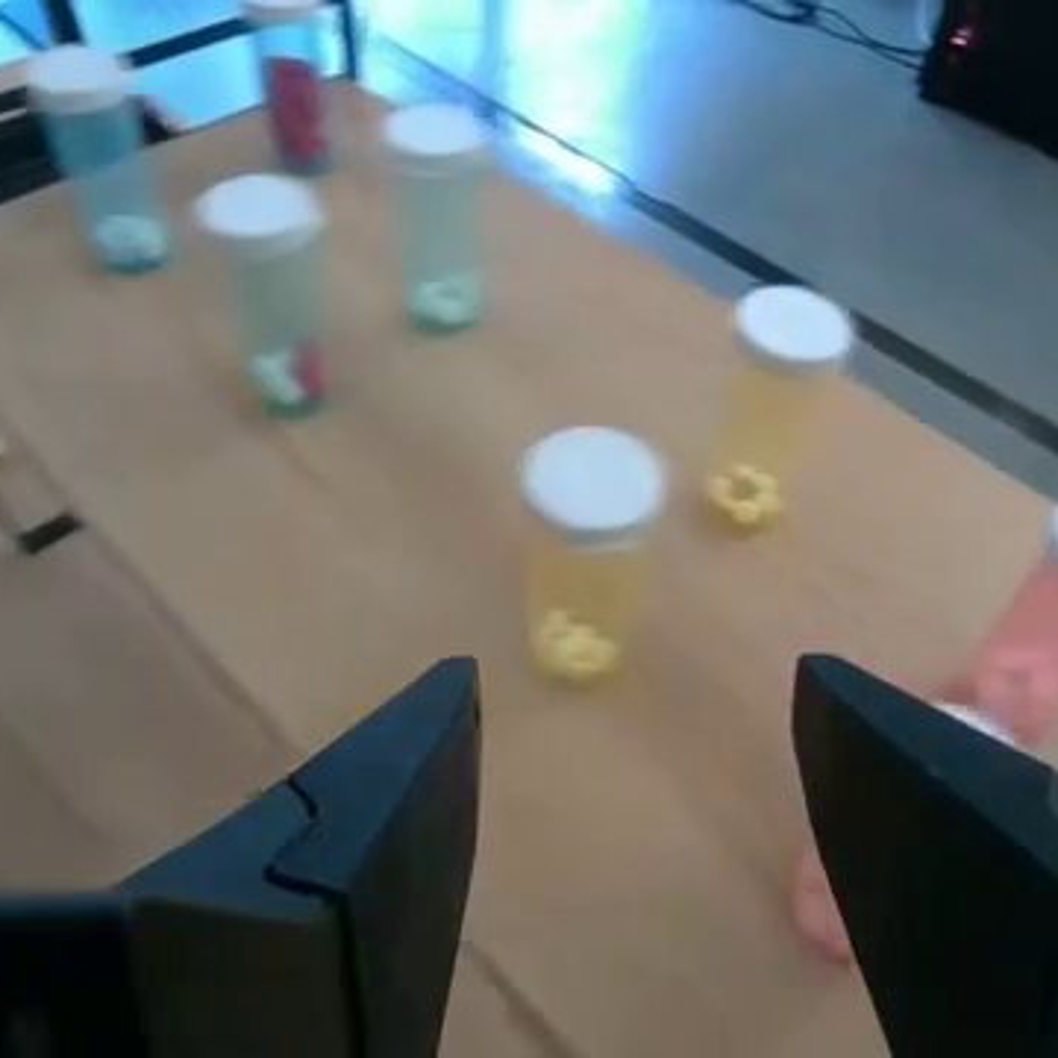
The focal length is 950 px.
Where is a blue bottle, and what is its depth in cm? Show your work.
Location: (83, 101)
Edges: (61, 169), (144, 150)
Span in the image = √((144 − 61)² + (169 − 150)²) = 85 px
Real span ≈ 2.5 cm
Depth = focal length × real span / span in the image = 950 × 2.5 / 85 = 27.9 cm
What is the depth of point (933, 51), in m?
2.495
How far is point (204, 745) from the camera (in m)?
0.362
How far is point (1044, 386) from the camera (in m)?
1.862
